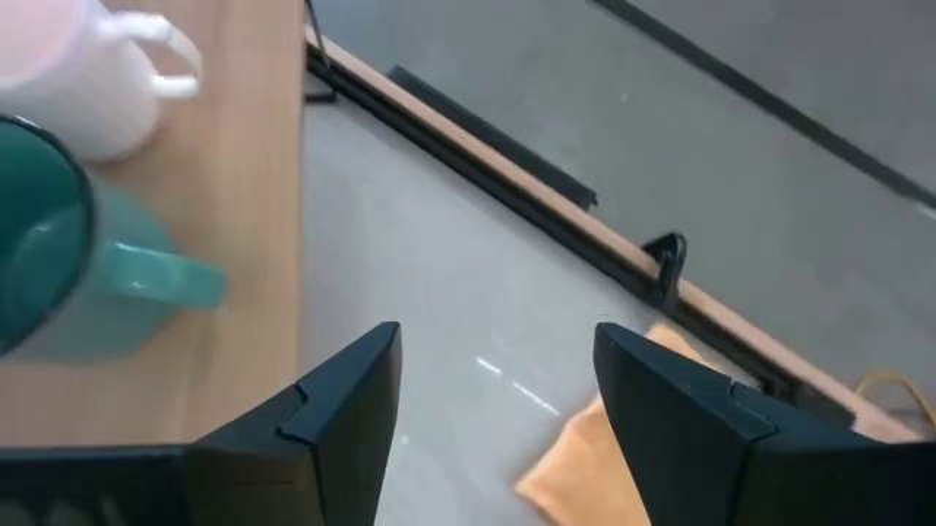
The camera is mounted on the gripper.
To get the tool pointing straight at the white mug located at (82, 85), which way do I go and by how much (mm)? 202 millimetres left, 57 millimetres up
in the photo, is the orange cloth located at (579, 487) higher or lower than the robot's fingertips Lower
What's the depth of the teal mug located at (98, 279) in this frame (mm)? 201 millimetres
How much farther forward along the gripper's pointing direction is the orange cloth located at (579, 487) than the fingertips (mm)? 206 millimetres
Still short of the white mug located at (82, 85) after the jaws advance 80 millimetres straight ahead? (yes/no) Yes
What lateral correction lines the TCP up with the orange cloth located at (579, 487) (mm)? 84 millimetres right
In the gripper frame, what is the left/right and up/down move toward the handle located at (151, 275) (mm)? 154 millimetres left, 25 millimetres down
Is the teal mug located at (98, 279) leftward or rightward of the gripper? Left
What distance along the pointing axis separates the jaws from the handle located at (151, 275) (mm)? 103 millimetres
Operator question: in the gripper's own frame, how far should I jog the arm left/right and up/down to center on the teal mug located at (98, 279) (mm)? 167 millimetres left, 21 millimetres down
